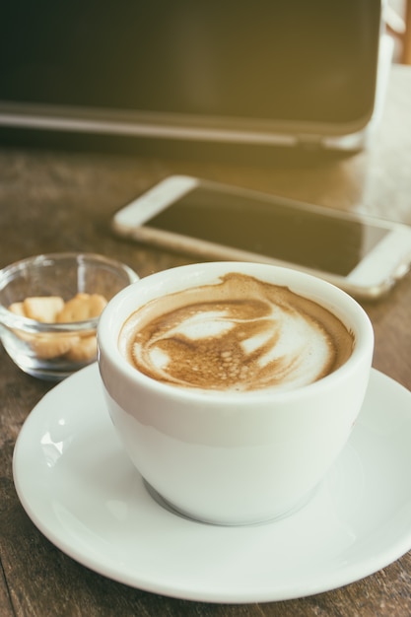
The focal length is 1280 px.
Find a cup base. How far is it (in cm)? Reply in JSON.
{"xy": [228, 523], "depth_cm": 44.5}
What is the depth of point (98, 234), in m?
0.705
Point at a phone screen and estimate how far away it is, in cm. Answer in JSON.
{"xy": [270, 230], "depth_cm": 67.1}
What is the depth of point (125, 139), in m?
0.834
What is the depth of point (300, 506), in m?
0.450
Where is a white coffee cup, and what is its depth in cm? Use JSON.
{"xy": [234, 426], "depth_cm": 41.7}
